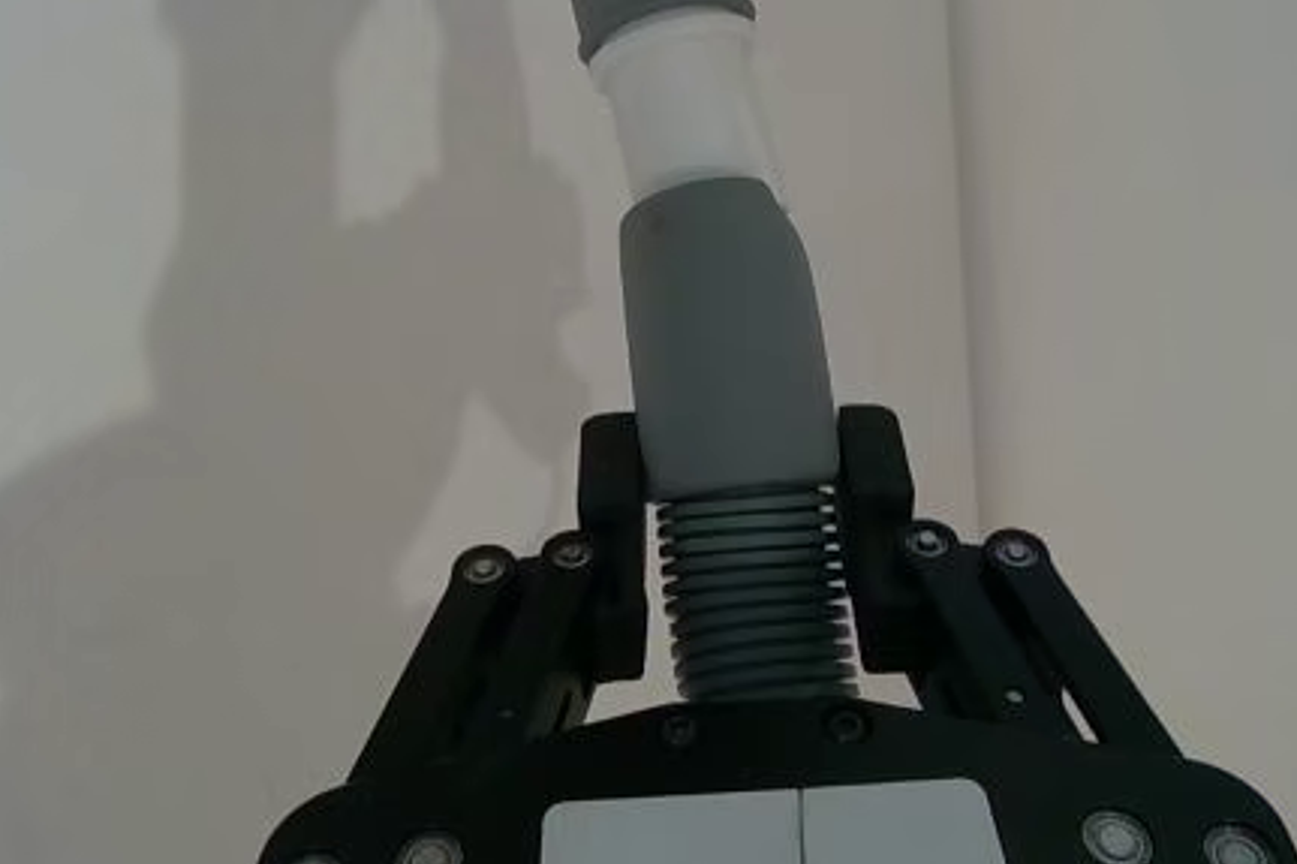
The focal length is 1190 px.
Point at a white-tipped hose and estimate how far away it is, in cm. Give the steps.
Pixel: (672, 76)
Edges: (667, 16), (692, 179)
Apparent size = √((692 - 667)² + (179 - 16)²) = 165 px
Real size ≈ 2.3 cm
Distance from the camera = focal length · real size / apparent size = 1190 · 2.3 / 165 = 16.6 cm
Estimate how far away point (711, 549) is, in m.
0.150
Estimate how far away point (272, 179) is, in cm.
26.1
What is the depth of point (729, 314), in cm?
15.6
